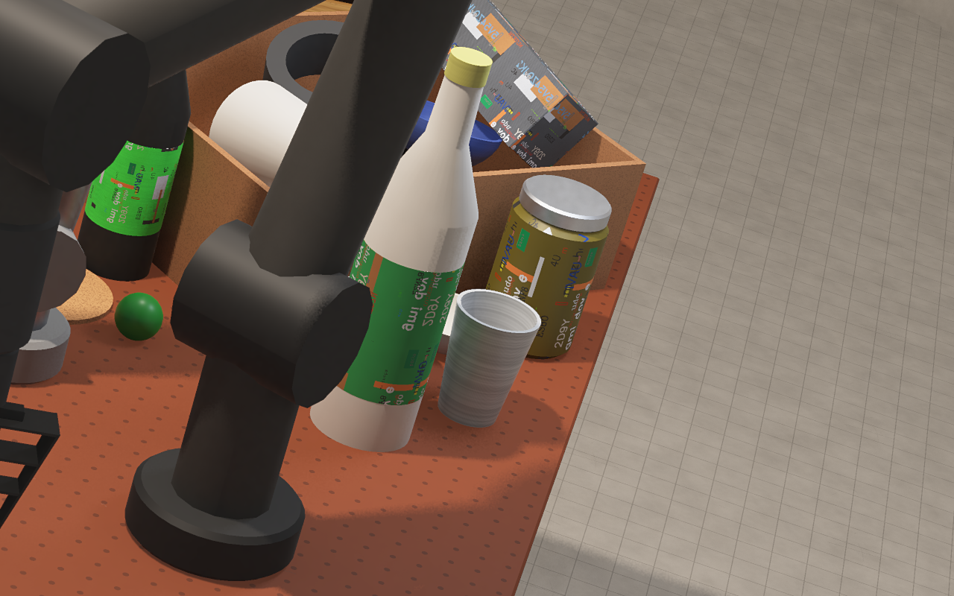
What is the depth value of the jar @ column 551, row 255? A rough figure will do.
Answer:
about 2.3 metres
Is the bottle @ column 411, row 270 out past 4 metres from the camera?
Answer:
no
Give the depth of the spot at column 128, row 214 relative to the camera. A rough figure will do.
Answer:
about 2.3 metres
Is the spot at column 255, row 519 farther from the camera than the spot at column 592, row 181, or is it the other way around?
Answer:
the spot at column 592, row 181
